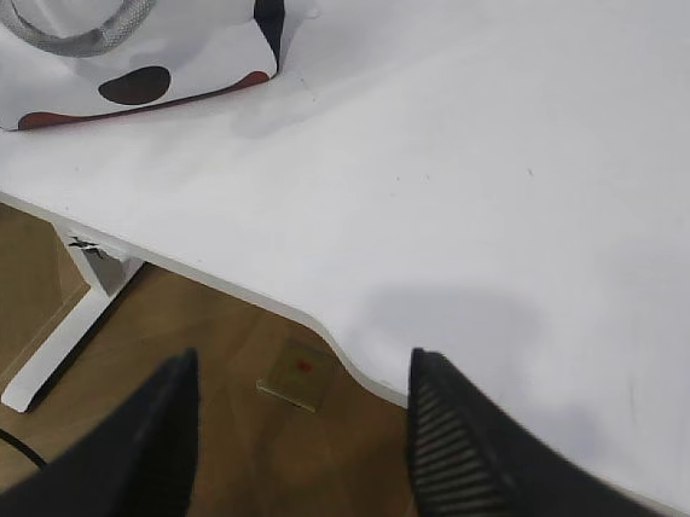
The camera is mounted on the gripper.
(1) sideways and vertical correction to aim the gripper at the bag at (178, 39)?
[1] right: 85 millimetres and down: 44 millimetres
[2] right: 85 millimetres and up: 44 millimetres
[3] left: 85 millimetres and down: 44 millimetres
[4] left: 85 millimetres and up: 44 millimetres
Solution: 4
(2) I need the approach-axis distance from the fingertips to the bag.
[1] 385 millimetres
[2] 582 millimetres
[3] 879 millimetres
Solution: 1
